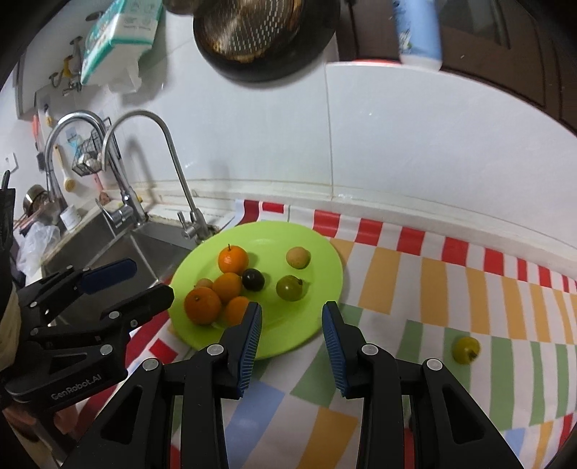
In terms of distance to the camera, between the lime green plate at (x=324, y=274) and the yellow-green fruit at (x=465, y=349) the larger belongs to the lime green plate.
The distance separating the green tomato at (x=290, y=287) and the lime green plate at (x=324, y=274) is roughly two inches.
The depth of the green tomato at (x=290, y=287) is nine inches.
The spot at pixel (x=193, y=175) is at a depth of seventeen inches.
Between the spot at pixel (x=295, y=196) and the spot at pixel (x=240, y=384), the nearer to the camera turns out to be the spot at pixel (x=240, y=384).
Comparing the spot at pixel (x=381, y=275) and the spot at pixel (x=224, y=351), the smaller distance from the camera belongs to the spot at pixel (x=224, y=351).
Along the camera's viewing axis, the spot at pixel (x=284, y=117) is eleven inches out.
